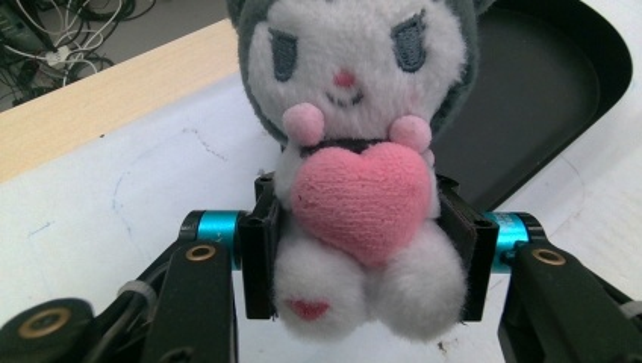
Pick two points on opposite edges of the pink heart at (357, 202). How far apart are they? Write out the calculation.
Real size ≈ 2.2 cm
Edge pixels: (334, 245), (391, 142)
Size in pixels = √((391 − 334)² + (245 − 142)²) = 118 px
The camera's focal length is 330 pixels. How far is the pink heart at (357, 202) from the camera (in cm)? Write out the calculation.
Distance = focal length × real size ÷ size in pixels = 330 × 2.2 ÷ 118 = 6.2 cm
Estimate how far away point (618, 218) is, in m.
0.228
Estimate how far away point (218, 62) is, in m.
0.296
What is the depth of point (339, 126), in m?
0.064
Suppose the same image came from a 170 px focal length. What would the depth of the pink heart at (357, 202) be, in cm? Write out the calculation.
Distance = focal length × real size ÷ size in pixels = 170 × 2.2 ÷ 118 = 3.2 cm
